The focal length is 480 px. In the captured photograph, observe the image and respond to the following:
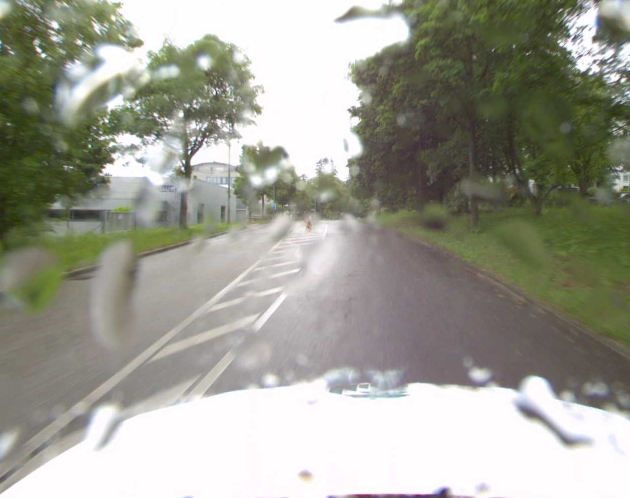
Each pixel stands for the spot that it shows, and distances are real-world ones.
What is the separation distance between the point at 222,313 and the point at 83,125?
35.2 feet

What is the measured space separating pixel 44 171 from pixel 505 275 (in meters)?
13.2

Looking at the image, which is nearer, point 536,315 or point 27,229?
point 536,315

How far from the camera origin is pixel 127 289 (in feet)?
29.5

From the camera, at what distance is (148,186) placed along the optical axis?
54215mm

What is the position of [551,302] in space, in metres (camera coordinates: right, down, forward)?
(3.19, 0.71, 6.32)

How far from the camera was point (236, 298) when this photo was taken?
790 centimetres

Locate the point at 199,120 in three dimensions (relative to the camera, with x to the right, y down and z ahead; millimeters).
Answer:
(-6486, -7304, 27934)

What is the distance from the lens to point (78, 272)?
455 inches

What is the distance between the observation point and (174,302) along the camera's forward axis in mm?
7616

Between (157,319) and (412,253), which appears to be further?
(412,253)

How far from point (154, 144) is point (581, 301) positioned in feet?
80.4

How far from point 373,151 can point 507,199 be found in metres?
20.7

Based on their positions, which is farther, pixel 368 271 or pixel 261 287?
pixel 368 271

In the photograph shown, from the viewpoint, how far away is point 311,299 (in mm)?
7628

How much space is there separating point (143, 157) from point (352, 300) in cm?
1991

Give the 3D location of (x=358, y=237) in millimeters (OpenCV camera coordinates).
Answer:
(2021, -554, 21454)

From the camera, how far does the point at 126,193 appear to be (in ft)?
178

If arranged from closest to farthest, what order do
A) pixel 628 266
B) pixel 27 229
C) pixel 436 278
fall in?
pixel 628 266
pixel 436 278
pixel 27 229

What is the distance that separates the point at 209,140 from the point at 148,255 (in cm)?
1412

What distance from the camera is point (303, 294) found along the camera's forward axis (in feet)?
26.5

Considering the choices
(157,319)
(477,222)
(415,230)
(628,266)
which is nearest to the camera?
(157,319)

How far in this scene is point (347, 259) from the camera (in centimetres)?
1293
